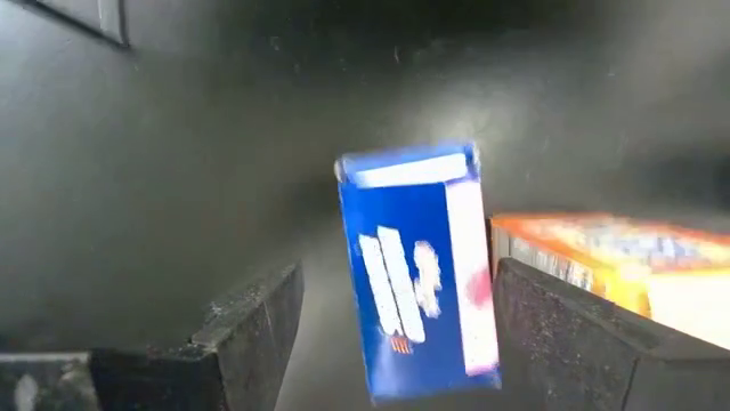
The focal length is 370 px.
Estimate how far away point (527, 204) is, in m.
0.228
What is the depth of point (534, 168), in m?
0.226
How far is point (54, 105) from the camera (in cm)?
20.2
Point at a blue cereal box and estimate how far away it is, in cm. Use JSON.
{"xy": [421, 268], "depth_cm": 9.7}
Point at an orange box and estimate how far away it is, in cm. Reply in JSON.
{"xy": [617, 257], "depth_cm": 14.2}
